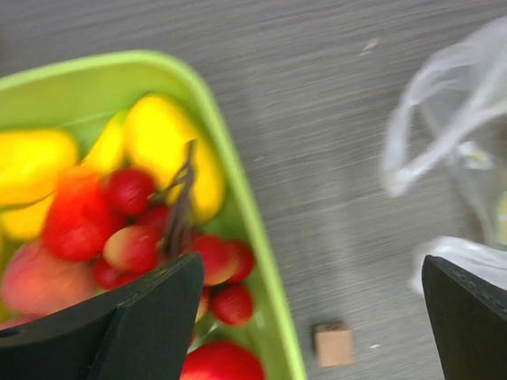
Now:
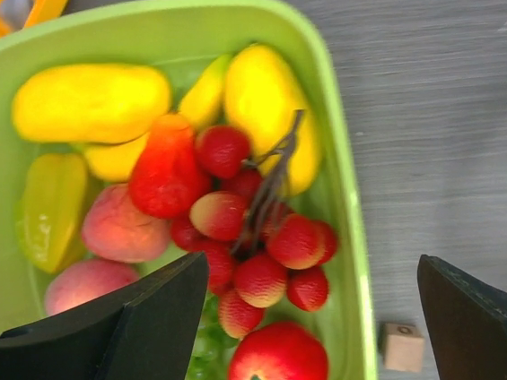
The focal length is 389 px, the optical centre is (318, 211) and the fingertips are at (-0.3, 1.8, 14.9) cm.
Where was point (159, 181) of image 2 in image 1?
[71, 226]
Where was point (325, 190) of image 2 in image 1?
[234, 212]
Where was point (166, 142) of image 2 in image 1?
[73, 190]
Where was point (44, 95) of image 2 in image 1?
out of view
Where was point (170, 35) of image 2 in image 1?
[68, 97]
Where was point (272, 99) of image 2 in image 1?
[170, 140]
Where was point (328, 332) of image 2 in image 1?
[263, 343]
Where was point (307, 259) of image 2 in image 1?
[222, 274]
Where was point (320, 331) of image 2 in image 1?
[255, 342]
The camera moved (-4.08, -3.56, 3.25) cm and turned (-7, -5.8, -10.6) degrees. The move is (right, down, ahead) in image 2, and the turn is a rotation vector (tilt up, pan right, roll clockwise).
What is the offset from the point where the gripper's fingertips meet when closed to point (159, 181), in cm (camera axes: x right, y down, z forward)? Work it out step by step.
Same point in image 1: (71, 226)
Lens distortion: small
With the camera's turn undone = (71, 226) rotated by (7, 5.8, 10.6) degrees = (127, 139)
Parallax in y = 139 - 181 = -42 px
Pixels from centre = 139 - 211 = -72 px
Depth = (focal length * move down - pixels from centre * move ahead) / parallax = (389 * (-3.56) - (-72) * 3.25) / (-42) = (-1384.84 - (-234)) / (-42) = -1150.84 / (-42) = 27.4 cm
Right of the camera = (x - centre x) * depth / focal length = (159 - 318) * 27.4 / 389 = -11.2 cm
Down from the camera = (y - centre y) * depth / focal length = (181 - 211) * 27.4 / 389 = -2.1 cm
Offset = (right, down, depth) - fingertips = (-11.2, -2.1, 27.4) - (-0.3, 1.8, 14.9) = (-10.9, -3.9, 12.5) cm
Is that point where the fingertips would close? no
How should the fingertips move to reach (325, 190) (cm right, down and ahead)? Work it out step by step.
Same point in image 1: (234, 212)
Lens distortion: small
With the camera's turn undone = (234, 212) rotated by (7, 5.8, 10.6) degrees = (279, 153)
Parallax in x = 279 - 325 = -46 px
Pixels from centre = 279 - 318 = -39 px
Depth = (focal length * move right - pixels from centre * move ahead) / parallax = (389 * (-4.08) - (-39) * 3.25) / (-46) = (-1587.12 - (-126.75)) / (-46) = -1460.37 / (-46) = 31.7 cm
Right of the camera = (x - centre x) * depth / focal length = (325 - 318) * 31.7 / 389 = 0.6 cm
Down from the camera = (y - centre y) * depth / focal length = (190 - 211) * 31.7 / 389 = -1.7 cm
Offset = (right, down, depth) - fingertips = (0.6, -1.7, 31.7) - (-0.3, 1.8, 14.9) = (0.9, -3.5, 16.8) cm
Is that point where the fingertips would close? no
